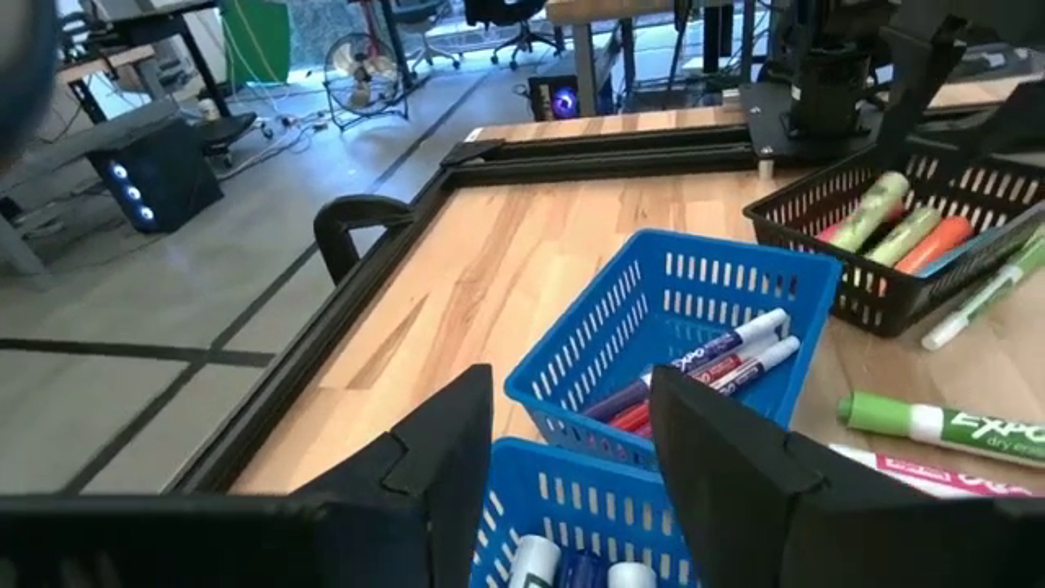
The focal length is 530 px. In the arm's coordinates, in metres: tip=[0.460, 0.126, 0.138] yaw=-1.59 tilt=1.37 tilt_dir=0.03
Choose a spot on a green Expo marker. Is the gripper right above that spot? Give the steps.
Green Expo marker: at (1003, 440)
Spot straight below the gripper: below the picture
Gap right in the picture ≈ 0.165 m
Gap up in the picture ≈ 0.074 m
Picture right, in the arm's axes = (cos(yaw), sin(yaw)) = (cos(-1.59), sin(-1.59)) = (-0.019, -1.000)
Picture up, in the arm's axes = (-sin(yaw), cos(yaw)) = (1.000, -0.019)
Move = gap right × picture right + gap up × picture up = 0.165 × (-0.019, -1.000) + 0.074 × (1.000, -0.019) = (0.071, -0.166) m
New position = tip + move = (0.460, 0.126) + (0.071, -0.166) = (0.531, -0.040) m
Length of the move = √(0.071² + (-0.166)²) = 0.181 m
Lined up (within 0.02 m)? 0.181 ≥ 0.02, so no
